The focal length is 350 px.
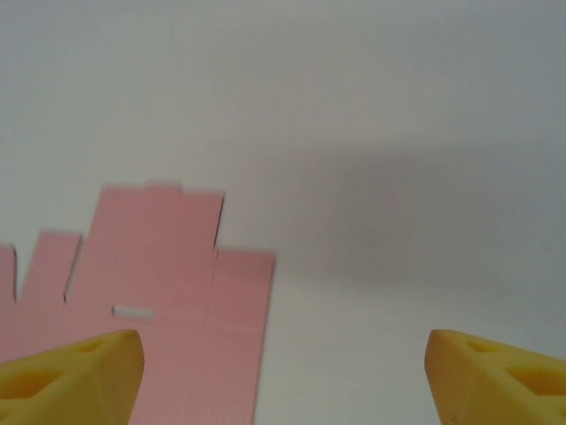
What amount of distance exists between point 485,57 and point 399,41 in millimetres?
59

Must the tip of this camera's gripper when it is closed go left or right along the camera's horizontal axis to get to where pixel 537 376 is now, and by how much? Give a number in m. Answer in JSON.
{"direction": "right", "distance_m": 0.052}

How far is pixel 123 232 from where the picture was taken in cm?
23.7

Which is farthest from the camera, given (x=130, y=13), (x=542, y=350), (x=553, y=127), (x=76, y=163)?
(x=130, y=13)

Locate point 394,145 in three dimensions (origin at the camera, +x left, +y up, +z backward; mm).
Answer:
(-72, 43, -224)

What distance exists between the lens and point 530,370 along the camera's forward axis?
71 mm

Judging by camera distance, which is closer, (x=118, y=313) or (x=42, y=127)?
(x=118, y=313)

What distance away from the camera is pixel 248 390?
19.2cm

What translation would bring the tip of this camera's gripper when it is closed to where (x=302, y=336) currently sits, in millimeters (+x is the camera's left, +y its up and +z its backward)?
(-9, -36, -104)

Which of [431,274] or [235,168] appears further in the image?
[235,168]

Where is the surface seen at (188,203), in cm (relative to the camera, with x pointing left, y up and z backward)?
(6.5, 0.6, -23.6)

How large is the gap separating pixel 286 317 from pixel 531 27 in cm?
25.4

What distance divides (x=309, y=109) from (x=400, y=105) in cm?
6.1

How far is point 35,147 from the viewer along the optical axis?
273 mm

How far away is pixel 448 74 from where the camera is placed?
0.233m

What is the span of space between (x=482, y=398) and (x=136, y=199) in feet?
0.758

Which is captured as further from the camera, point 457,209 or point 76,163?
point 76,163

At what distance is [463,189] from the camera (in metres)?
0.208

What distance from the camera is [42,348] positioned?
0.721 feet

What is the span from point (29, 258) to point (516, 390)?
0.287 metres

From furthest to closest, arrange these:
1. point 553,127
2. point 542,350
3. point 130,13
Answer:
point 130,13 → point 553,127 → point 542,350

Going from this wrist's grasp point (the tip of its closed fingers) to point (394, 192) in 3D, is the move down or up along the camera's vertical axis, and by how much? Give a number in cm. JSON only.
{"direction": "up", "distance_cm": 4.8}

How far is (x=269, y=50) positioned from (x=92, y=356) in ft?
0.814

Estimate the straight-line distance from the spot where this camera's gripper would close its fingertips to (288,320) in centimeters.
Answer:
11.1

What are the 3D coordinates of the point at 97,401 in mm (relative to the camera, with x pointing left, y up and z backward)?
(39, -40, -71)

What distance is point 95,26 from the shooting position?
30.5 centimetres

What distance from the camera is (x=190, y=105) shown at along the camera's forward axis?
261 mm
